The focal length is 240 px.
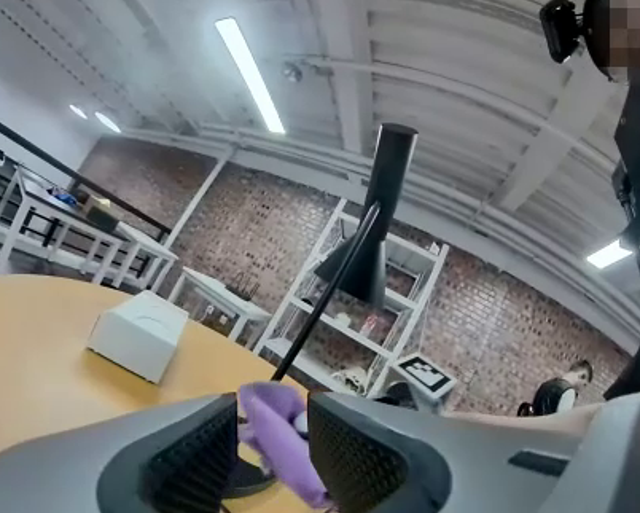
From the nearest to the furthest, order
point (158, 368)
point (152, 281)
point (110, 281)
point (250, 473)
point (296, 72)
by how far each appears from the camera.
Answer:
point (250, 473)
point (158, 368)
point (296, 72)
point (110, 281)
point (152, 281)

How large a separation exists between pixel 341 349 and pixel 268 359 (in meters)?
0.767

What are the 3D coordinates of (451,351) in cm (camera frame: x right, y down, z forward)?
(132.7, 91.5, 220.6)

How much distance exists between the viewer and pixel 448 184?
104.88 inches

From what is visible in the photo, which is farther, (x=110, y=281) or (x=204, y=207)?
(x=204, y=207)

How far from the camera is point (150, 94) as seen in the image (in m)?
3.077

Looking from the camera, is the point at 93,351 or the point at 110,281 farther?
the point at 110,281

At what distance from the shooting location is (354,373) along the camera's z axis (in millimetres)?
2001

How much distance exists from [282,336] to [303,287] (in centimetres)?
57.4

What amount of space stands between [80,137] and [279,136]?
16.371 ft

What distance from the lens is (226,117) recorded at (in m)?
2.887

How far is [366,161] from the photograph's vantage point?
2399mm

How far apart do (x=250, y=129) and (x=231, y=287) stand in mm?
1991

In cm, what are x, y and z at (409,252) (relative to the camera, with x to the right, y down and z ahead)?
(75.9, -3.6, 201.5)

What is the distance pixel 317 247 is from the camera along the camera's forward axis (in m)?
2.076

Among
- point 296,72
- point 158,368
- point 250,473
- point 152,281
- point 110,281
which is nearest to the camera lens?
point 250,473

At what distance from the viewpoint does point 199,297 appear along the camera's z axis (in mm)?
2741

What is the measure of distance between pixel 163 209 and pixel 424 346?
4.008 m

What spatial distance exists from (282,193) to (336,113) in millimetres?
1157

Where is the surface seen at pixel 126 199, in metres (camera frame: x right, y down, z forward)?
(-3.481, -1.095, 3.471)

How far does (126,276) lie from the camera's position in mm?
2557

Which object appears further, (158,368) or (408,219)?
(408,219)

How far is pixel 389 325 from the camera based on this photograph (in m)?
2.329
